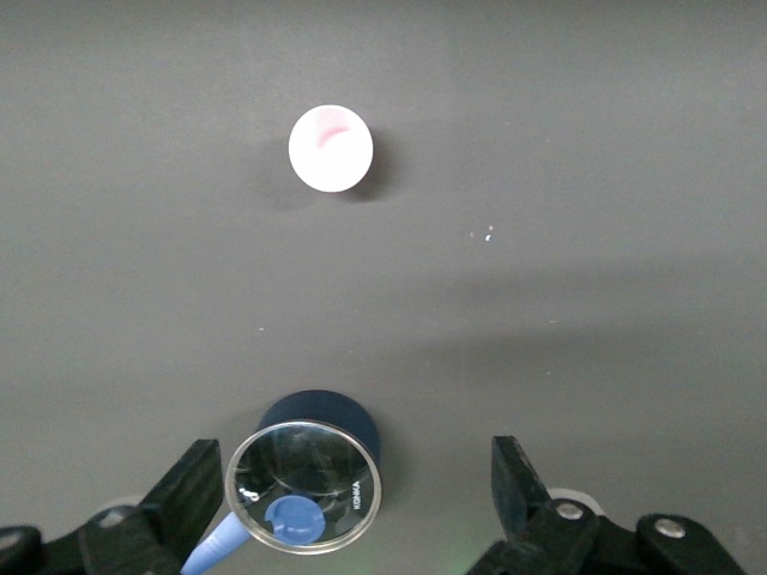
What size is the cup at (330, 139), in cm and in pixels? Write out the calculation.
True size ≈ 7.5 cm
Edge pixels: (330, 106), (330, 192)
Apparent size = 192 - 106 = 86 px
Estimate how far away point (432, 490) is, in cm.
60.4
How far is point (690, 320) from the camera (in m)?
0.54
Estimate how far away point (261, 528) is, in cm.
50.4
